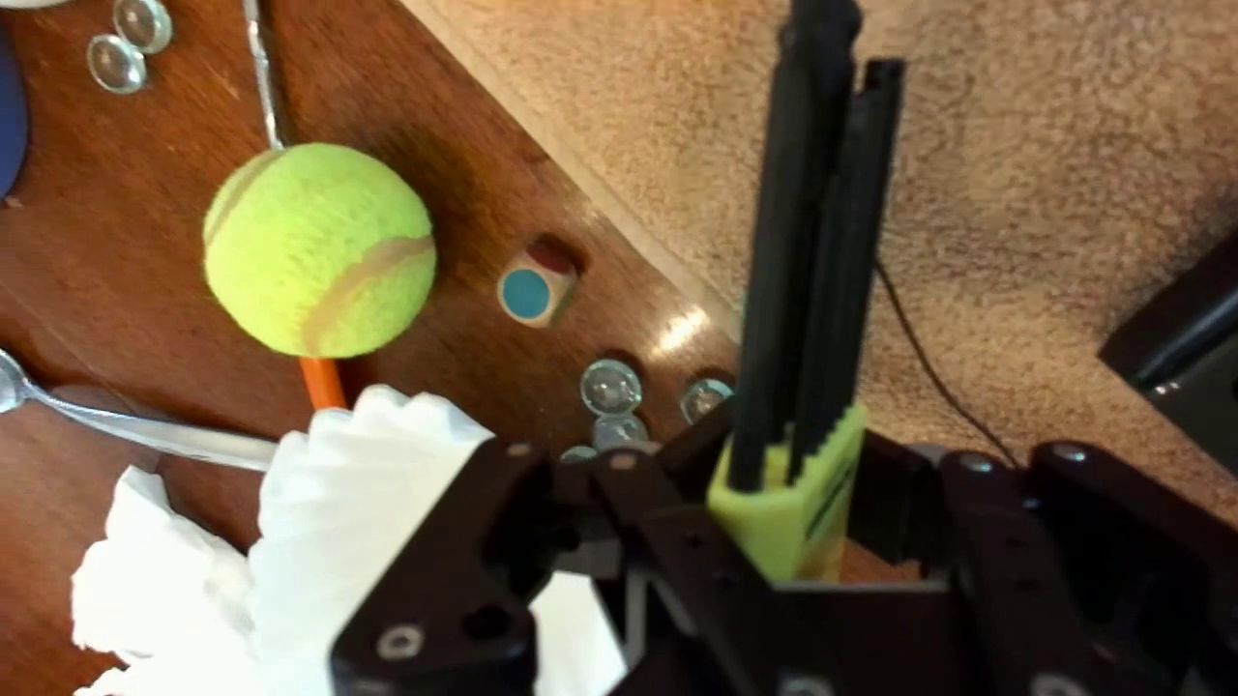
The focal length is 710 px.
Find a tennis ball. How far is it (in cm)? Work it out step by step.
Location: (319, 252)
Edge pixels: (319, 144), (319, 357)
Apparent size = 357 - 144 = 213 px
True size ≈ 6.1 cm
Depth = focal length · true size / apparent size = 710 · 6.1 / 213 = 20.3 cm
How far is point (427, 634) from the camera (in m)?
0.085
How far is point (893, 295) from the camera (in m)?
0.200
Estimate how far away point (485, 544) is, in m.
0.101
